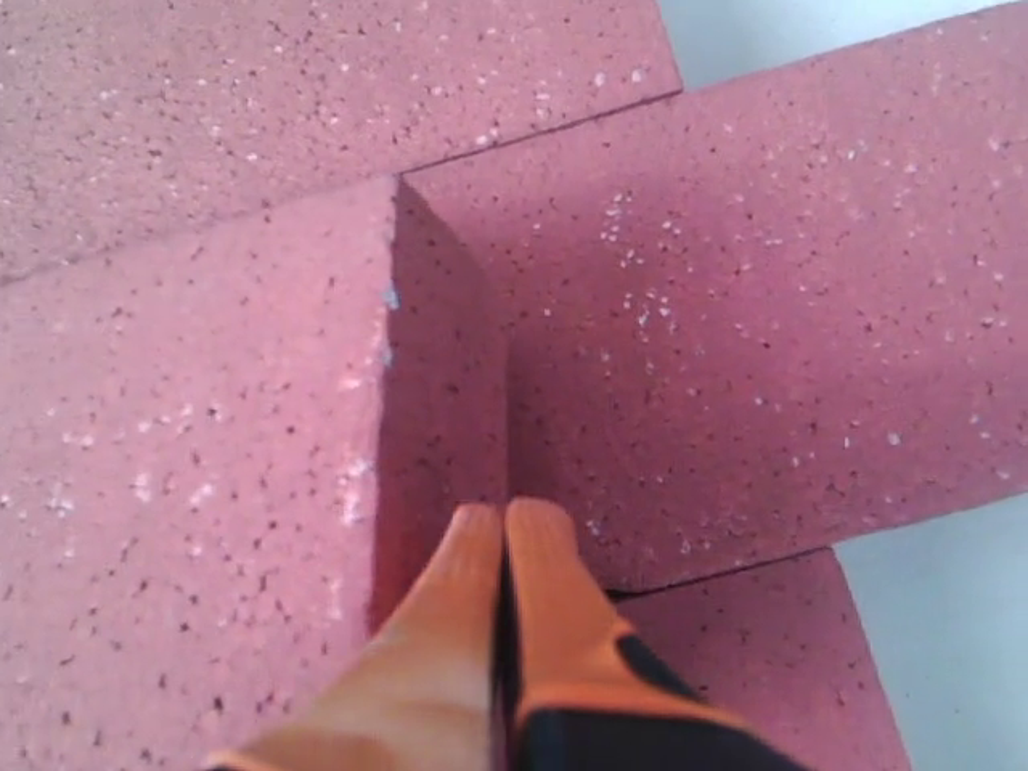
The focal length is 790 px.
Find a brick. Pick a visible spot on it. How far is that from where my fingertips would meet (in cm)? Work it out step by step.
Where the fingertips would meet: pixel (507, 562), depth ≈ 12.0 cm
Brick: pixel (762, 277), depth ≈ 19.9 cm
Forward = object depth − fingertip depth = 19.9 − 12.0 = 7.9 cm
Right of the fingertips ≈ 6.3 cm
Down from the fingertips ≈ -5.1 cm
Total distance = √(forward² + right² + down²) = √(7.9² + 6.3² + (-5.1)²) = 11.3 cm
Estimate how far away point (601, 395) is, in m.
0.197
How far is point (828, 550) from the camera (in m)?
0.187
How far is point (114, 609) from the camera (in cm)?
12.7
